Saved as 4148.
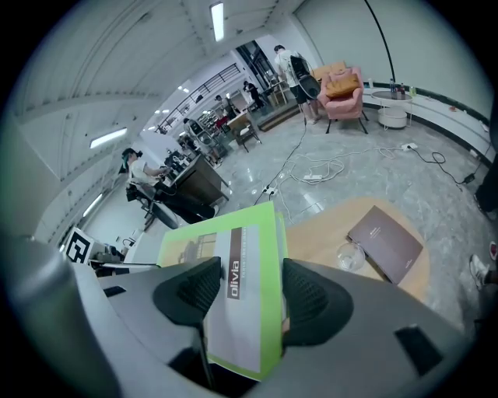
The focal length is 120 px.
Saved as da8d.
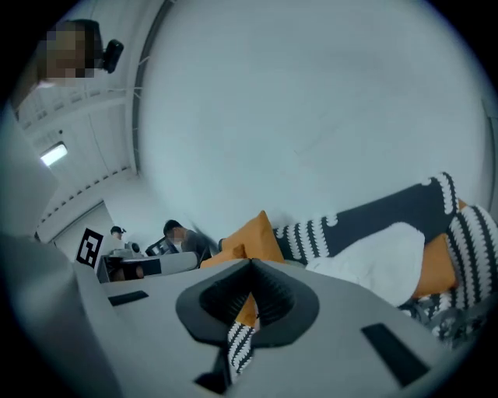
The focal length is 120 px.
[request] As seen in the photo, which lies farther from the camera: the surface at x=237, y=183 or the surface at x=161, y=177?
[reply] The surface at x=161, y=177.
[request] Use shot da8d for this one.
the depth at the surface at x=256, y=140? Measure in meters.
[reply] Close to 0.46 metres.
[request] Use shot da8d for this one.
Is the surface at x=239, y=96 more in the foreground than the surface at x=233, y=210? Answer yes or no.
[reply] yes
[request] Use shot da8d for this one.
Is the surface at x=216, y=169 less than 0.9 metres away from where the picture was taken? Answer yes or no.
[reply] yes
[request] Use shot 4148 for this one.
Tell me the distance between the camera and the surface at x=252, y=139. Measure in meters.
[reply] That's 3.35 metres.
